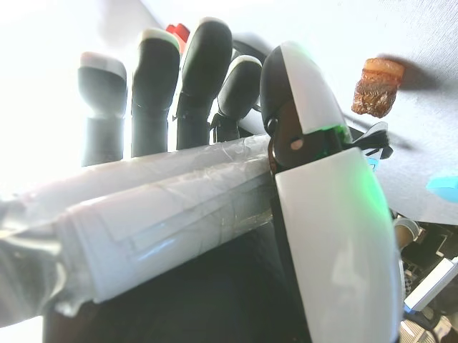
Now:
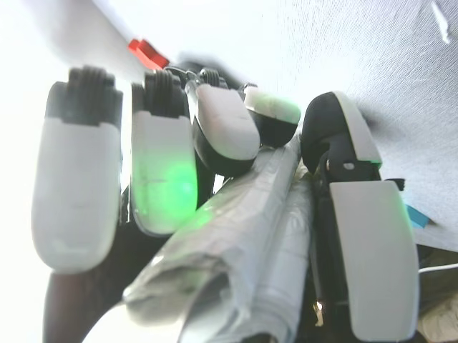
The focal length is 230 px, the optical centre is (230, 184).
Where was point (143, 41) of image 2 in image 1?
[179, 26]
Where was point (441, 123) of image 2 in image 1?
out of view
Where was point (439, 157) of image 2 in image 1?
out of view
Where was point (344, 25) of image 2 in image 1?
out of view
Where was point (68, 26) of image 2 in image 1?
[109, 17]
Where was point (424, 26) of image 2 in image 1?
out of view
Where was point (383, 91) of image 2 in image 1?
[444, 37]
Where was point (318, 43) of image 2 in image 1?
out of view
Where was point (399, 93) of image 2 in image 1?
out of view
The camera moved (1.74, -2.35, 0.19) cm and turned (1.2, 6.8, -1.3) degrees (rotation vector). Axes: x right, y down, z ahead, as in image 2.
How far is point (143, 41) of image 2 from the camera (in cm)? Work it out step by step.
In image 1: (179, 26)
Lens distortion: too large to triangulate
Estimated depth ≈ 30.3 cm
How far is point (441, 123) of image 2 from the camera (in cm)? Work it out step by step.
In image 1: out of view, so can't triangulate
Estimated depth ≈ 13.3 cm
